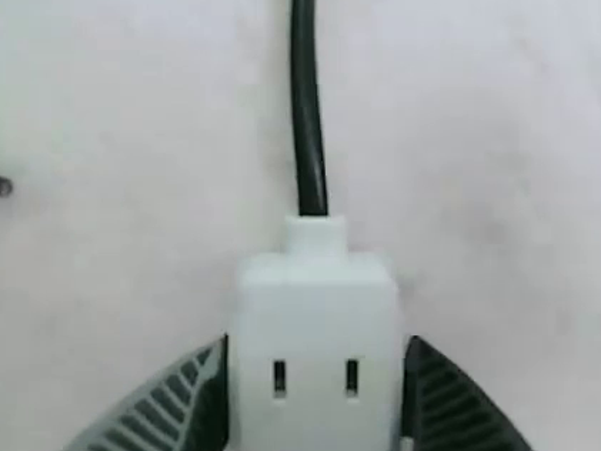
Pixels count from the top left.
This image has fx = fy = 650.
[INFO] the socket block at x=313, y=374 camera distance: 107 mm
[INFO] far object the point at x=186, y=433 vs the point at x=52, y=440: the point at x=52, y=440
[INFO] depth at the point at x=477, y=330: 128 mm
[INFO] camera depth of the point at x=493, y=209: 123 mm
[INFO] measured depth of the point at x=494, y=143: 120 mm
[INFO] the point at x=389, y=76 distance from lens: 118 mm
